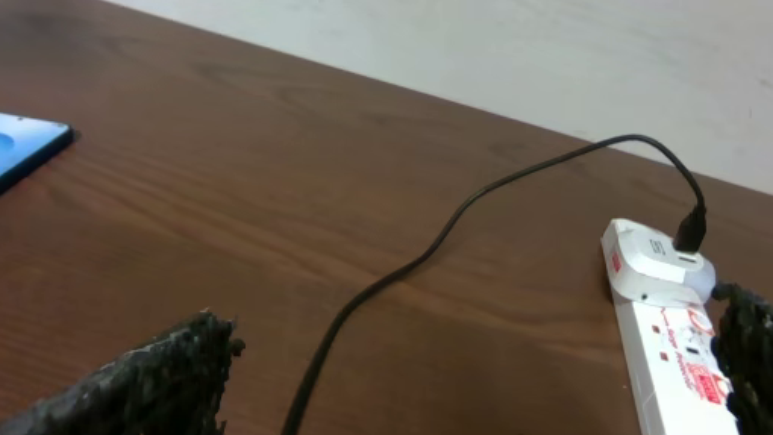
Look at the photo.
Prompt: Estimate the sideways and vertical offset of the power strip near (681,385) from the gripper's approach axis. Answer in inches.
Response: Shift 5.1 in right and 6.4 in down.

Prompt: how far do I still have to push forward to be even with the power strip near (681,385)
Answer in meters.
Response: Approx. 0.138 m.

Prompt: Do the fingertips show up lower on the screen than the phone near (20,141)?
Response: Yes.

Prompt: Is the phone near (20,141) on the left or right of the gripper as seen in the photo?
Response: Left!

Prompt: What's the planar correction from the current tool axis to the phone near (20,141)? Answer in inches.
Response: You'd move 12.4 in left and 2.2 in down.

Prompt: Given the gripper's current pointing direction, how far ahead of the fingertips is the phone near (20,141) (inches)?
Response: 9.9 in or so.

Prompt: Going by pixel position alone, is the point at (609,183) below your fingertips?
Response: No.

